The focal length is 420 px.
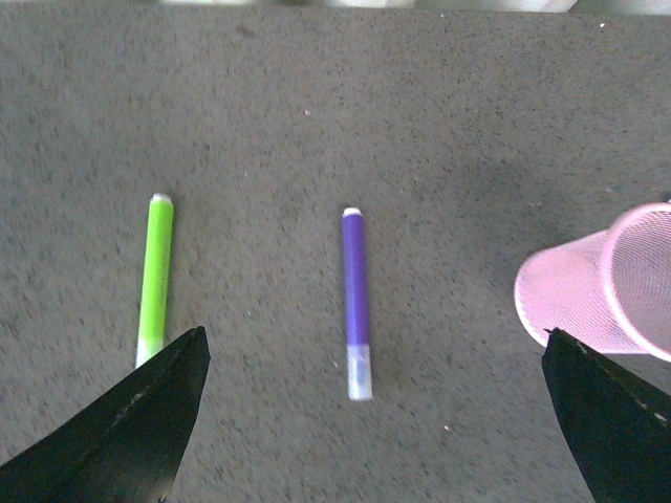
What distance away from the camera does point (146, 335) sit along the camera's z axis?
0.856 ft

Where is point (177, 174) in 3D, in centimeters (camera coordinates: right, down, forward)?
(-11.4, -6.0, 30.2)

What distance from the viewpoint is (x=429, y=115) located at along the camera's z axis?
0.344 metres

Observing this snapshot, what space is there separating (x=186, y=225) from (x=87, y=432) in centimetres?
24.2

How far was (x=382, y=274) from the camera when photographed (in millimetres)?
304

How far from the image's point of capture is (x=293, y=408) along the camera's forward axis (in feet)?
0.893

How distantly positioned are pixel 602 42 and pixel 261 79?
0.323m

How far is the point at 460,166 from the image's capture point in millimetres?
336

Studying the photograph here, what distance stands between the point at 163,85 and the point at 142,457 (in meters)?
0.313

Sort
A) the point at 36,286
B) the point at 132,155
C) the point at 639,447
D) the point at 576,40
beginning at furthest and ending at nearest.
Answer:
the point at 576,40 → the point at 132,155 → the point at 36,286 → the point at 639,447

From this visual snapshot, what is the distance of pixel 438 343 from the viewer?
29.6 cm

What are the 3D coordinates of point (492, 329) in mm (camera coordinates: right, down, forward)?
(115, 52, 304)

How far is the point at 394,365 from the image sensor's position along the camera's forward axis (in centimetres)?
28.9

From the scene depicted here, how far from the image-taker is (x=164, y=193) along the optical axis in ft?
0.972

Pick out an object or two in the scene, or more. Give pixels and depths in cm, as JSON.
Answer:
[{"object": "cup", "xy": [586, 292], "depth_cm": 24.0}, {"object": "purple pen", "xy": [356, 282], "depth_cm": 29.0}]

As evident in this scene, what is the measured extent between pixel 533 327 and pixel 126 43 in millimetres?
376

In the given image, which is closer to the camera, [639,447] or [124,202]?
[639,447]

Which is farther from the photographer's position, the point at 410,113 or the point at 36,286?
the point at 410,113
